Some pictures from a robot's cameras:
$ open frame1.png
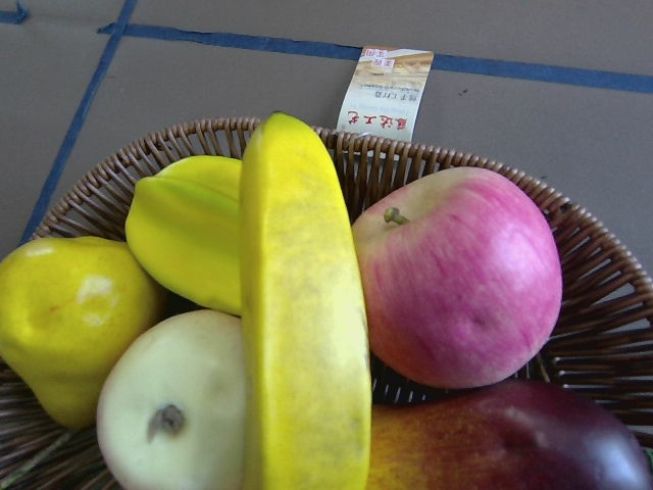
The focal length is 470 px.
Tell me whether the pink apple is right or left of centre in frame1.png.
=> Right
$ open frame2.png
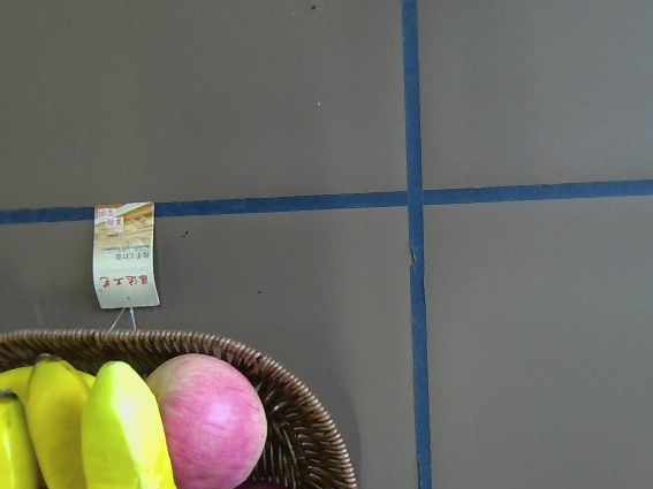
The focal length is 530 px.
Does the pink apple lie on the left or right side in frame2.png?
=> Left
